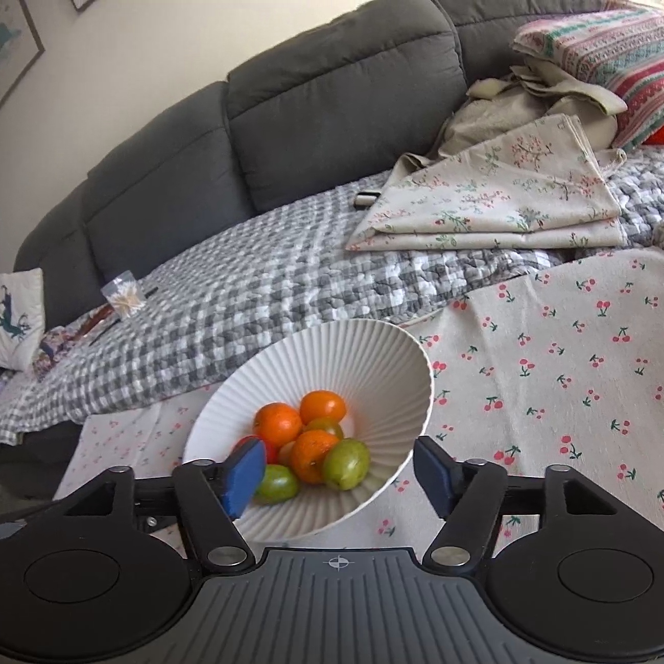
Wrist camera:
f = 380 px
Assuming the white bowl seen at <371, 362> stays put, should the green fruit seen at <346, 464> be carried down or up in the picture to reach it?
Up.

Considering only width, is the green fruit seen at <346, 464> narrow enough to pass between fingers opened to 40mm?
Yes.

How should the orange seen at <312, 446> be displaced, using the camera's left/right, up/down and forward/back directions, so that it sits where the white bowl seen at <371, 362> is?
Right: 44mm / up: 53mm / forward: 71mm.

